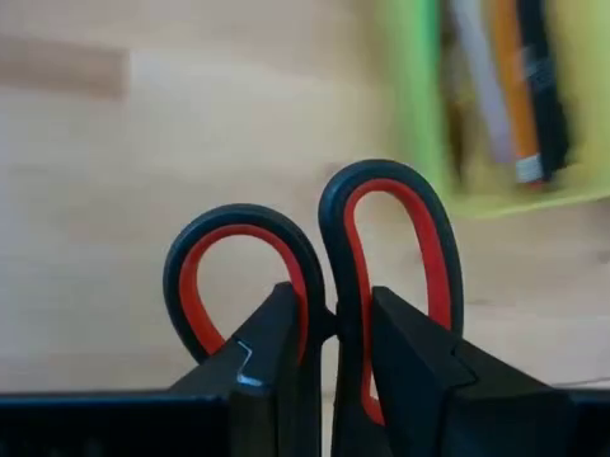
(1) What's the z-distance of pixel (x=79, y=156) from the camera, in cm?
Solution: I'd estimate 17.3 cm.
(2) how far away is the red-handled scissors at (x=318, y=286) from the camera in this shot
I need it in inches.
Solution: About 3.8 in.
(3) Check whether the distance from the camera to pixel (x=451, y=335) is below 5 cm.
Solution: No.
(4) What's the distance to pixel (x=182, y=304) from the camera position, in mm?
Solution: Close to 99 mm.
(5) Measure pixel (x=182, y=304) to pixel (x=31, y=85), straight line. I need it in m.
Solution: It comes to 0.134 m.
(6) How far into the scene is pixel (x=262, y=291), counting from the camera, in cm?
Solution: Close to 19.7 cm.
